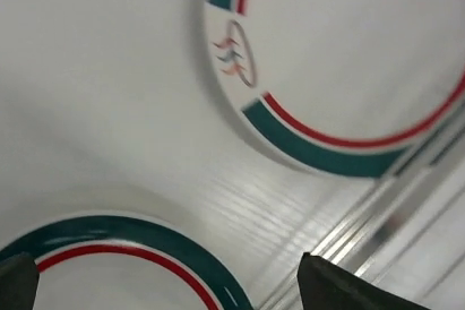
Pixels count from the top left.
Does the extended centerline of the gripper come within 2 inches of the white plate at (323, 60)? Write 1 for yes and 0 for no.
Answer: 0
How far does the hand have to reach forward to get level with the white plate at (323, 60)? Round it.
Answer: The white plate at (323, 60) is 7 inches ahead.
